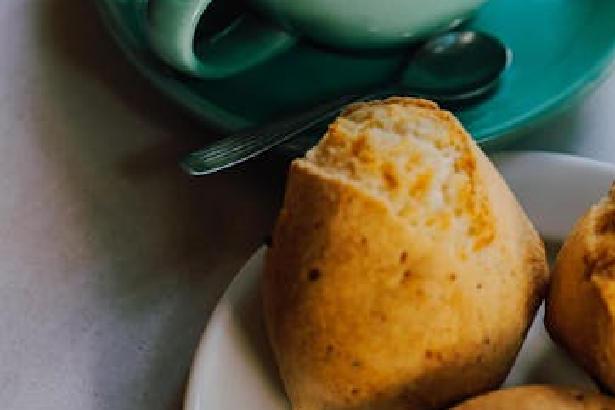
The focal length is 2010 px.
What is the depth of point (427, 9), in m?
0.50
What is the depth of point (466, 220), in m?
0.45
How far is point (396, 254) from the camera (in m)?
0.44
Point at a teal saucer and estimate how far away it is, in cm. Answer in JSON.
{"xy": [524, 16], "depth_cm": 54.1}
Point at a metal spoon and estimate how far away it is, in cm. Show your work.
Pixel: (418, 77)
Endpoints: (180, 165), (507, 50)
Size in pixels = sqrt((507 - 180)**2 + (165 - 50)**2) = 347 px
Actual size ~ 8.9 cm
Distance from the camera = focal length * actual size / size in pixels = 2010 * 8.9 / 347 = 51.6 cm
